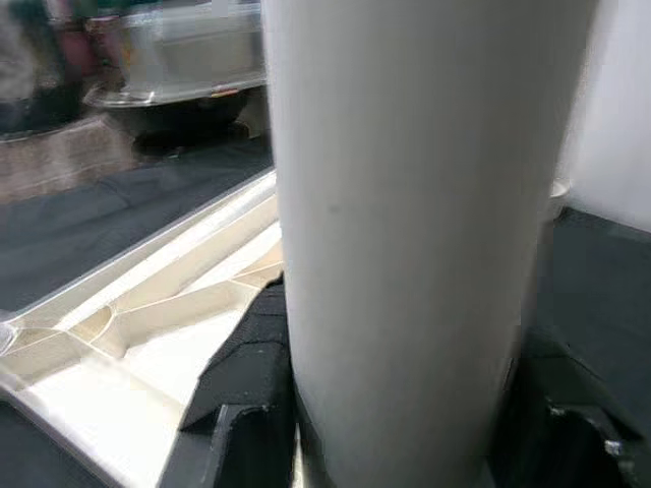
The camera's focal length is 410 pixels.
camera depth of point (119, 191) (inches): 25.0
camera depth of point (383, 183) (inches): 2.0
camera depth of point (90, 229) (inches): 20.8
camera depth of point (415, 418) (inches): 2.3
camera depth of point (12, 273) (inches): 17.7
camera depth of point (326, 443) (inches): 2.6
